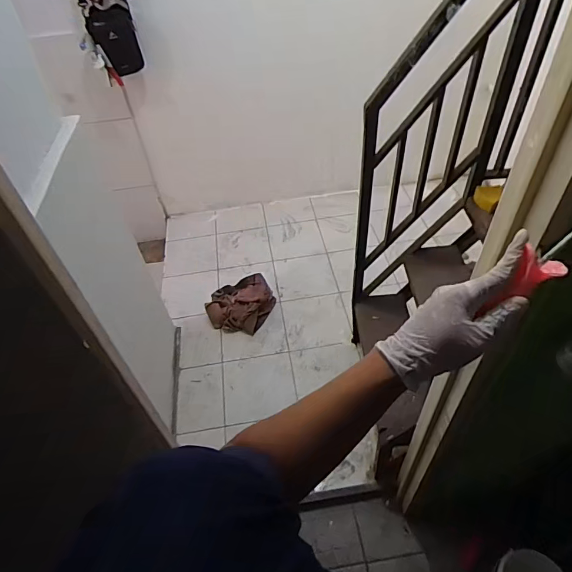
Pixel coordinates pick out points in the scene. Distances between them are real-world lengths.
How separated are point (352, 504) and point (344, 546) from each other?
0.13 metres

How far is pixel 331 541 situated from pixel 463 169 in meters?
1.25

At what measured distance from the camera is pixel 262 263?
213.8cm

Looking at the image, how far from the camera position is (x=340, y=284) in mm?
2024

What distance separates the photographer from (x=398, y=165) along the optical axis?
1206 millimetres

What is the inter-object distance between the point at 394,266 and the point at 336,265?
62.4 cm

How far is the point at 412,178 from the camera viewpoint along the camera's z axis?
4.058ft

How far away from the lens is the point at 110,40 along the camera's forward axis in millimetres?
1652

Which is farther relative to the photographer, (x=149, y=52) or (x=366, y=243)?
(x=149, y=52)

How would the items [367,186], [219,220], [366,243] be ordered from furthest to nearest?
1. [219,220]
2. [366,243]
3. [367,186]

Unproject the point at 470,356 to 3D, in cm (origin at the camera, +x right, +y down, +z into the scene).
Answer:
(18.0, 6.9, 40.6)

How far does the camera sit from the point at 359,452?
1477 millimetres

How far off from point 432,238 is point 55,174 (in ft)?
3.75

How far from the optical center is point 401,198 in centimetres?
129.1

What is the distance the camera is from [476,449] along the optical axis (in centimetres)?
124.6

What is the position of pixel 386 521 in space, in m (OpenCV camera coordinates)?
(0.330, 0.773, 1.369)

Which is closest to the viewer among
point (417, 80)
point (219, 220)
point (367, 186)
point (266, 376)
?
point (417, 80)

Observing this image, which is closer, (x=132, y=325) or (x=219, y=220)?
(x=132, y=325)

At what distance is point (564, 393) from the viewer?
45.40 inches

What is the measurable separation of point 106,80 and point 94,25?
0.20 meters

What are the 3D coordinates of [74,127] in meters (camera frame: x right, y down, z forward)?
(-0.575, -0.431, 1.133)

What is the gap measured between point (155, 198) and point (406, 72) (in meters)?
1.65

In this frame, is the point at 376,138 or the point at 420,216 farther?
the point at 420,216
